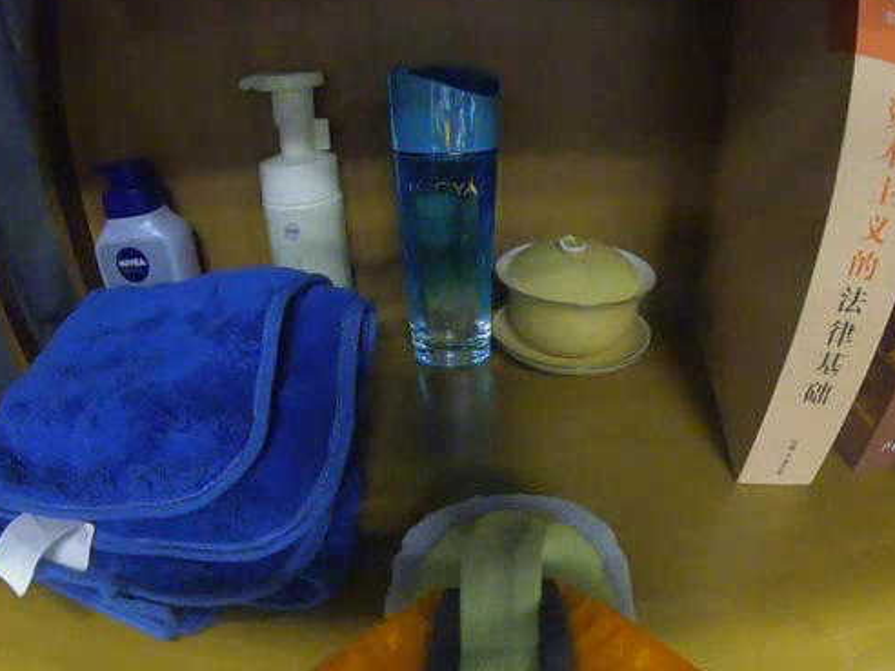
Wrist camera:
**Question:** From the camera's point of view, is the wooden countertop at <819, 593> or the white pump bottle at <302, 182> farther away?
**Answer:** The white pump bottle is deeper.

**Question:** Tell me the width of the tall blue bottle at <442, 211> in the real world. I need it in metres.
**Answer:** About 0.050m, judging by the image.

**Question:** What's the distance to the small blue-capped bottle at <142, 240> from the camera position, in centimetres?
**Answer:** Looks like 31.5cm.

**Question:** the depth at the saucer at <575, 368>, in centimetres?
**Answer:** 33.2cm, roughly.

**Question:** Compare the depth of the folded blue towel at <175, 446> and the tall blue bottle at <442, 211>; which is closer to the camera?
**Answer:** That's the folded blue towel.

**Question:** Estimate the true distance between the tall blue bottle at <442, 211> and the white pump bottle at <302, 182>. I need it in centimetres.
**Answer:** roughly 8.8cm

